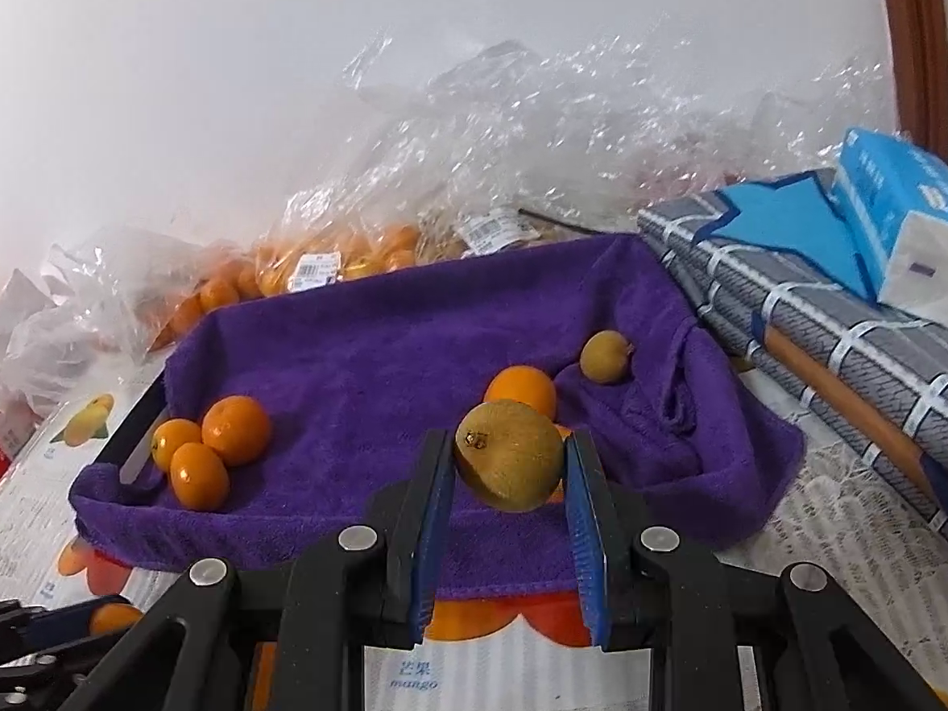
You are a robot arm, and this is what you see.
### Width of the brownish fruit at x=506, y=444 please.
24 millimeters wide.

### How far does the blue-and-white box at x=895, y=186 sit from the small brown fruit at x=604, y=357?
Straight line: 185 millimeters.

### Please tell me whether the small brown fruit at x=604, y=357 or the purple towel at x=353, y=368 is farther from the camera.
It's the purple towel.

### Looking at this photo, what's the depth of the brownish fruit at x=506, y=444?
Close to 109 millimeters.

